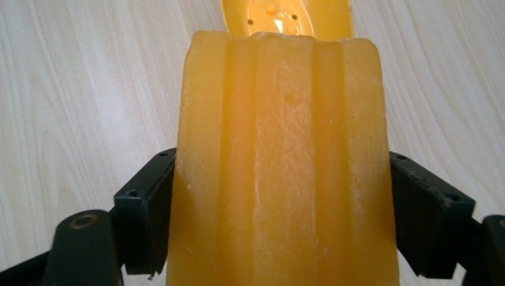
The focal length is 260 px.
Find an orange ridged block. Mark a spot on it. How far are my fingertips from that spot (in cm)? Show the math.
Where the fingertips would meet: at (272, 157), depth ≈ 11.2 cm
Orange ridged block: at (282, 222), depth ≈ 7.2 cm
Forward = object depth − fingertip depth = 7.2 − 11.2 = -4.0 cm
Right of the fingertips ≈ 0.0 cm
Down from the fingertips ≈ 1.6 cm
Total distance = √(forward² + right² + down²) = √((-4.0)² + 0.0² + 1.6²) = 4.3 cm
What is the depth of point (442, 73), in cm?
21.2
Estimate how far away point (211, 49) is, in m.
0.08
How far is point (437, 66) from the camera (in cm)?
21.2
